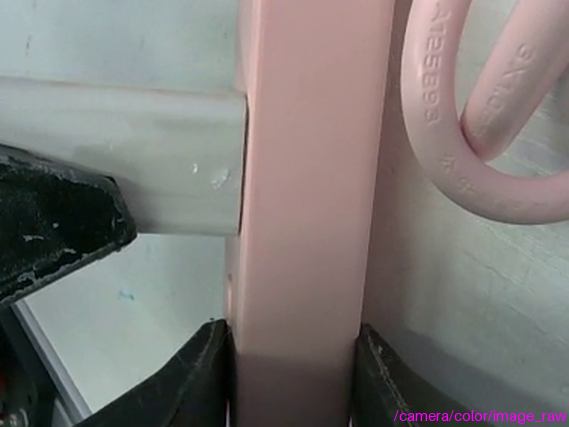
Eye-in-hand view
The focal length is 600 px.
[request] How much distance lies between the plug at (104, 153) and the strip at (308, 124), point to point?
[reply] 0.039 meters
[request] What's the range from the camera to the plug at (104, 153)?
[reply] 0.114 meters
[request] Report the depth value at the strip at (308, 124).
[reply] 0.115 meters
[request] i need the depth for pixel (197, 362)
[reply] 0.111 meters
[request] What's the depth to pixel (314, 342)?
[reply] 0.124 meters
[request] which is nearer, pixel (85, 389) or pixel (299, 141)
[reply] pixel (299, 141)
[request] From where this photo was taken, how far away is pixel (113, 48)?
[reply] 0.253 meters
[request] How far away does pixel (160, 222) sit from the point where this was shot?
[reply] 0.119 meters
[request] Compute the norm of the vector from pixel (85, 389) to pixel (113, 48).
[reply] 0.172 meters
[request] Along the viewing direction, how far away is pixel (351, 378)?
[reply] 0.128 meters
